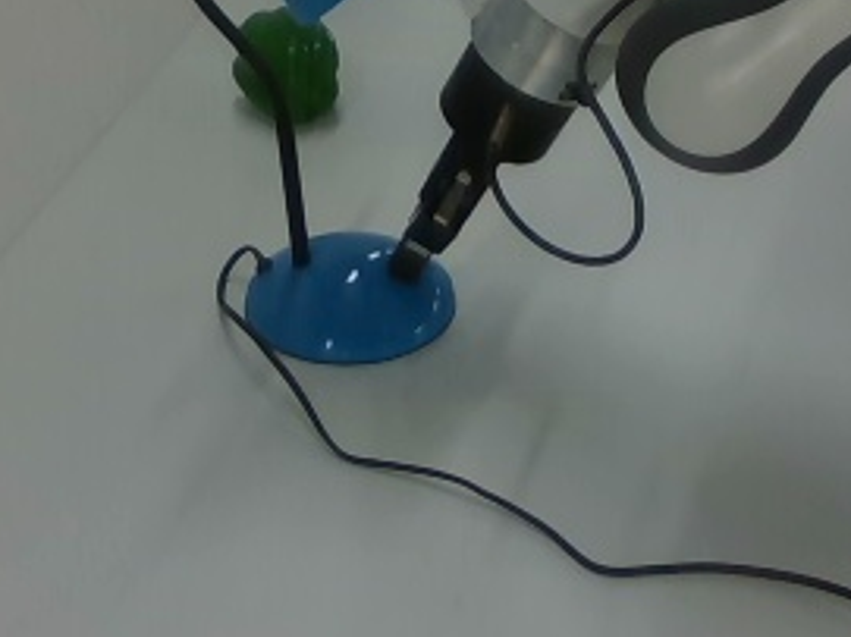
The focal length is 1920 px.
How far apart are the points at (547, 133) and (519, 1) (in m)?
0.09
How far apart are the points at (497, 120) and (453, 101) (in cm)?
3.2
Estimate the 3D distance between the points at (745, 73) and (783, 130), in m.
0.04
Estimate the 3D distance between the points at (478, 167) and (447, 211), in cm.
3.2
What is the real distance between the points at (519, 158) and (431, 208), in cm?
6.0
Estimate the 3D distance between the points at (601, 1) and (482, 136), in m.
0.12
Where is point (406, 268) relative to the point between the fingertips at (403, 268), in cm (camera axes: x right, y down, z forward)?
0.1, 0.1, -1.6
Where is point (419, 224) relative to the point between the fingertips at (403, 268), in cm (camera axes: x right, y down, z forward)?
0.6, -2.2, -9.3
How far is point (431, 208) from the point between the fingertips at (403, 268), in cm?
10.6
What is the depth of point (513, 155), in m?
1.12
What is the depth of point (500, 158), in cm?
112.5
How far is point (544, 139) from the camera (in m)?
1.12
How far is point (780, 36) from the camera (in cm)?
93.3
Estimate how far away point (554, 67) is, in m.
1.07
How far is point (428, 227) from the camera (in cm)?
114.2
